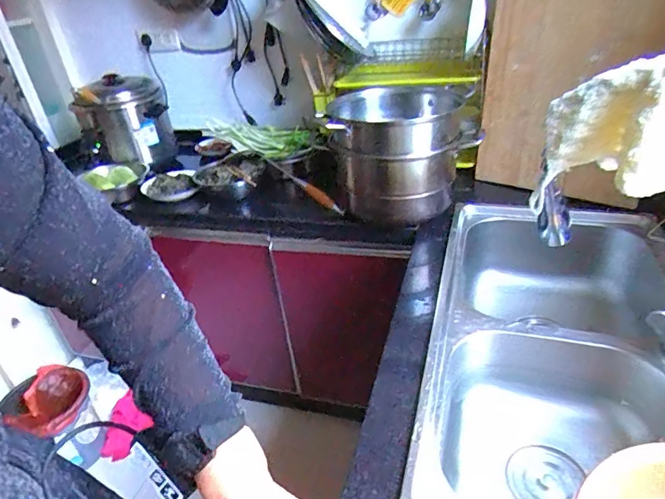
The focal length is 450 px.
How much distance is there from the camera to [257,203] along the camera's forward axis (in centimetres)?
113.1

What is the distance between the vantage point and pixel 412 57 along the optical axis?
44.24 inches

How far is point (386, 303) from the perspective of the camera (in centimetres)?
112.4

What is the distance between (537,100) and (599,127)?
514mm

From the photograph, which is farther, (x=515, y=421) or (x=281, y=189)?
(x=281, y=189)

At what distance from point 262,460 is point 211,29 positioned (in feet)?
4.045

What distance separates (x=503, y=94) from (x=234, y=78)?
77.6cm

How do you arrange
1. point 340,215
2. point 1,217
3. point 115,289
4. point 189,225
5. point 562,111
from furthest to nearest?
point 189,225 > point 340,215 > point 562,111 > point 115,289 > point 1,217

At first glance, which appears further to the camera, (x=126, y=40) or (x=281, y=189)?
(x=126, y=40)

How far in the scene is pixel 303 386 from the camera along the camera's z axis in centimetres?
138.0

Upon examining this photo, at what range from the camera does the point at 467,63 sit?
1.015 metres

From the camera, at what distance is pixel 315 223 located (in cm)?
105.4

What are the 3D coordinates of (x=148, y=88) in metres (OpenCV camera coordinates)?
(-0.535, -0.468, 1.313)

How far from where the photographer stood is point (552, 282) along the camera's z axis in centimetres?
96.6

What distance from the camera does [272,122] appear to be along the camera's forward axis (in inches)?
55.34

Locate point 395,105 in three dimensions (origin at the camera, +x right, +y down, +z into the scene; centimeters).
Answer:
(14.9, -33.8, 106.5)

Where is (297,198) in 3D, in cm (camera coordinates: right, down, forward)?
(-8.4, -12.3, 109.1)

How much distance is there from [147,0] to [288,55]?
1.401 ft

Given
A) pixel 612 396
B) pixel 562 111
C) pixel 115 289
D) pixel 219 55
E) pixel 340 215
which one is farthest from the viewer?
pixel 219 55

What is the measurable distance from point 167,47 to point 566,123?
1202mm

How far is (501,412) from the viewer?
0.674 m

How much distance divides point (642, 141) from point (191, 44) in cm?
122.1

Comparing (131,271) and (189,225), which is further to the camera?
(189,225)
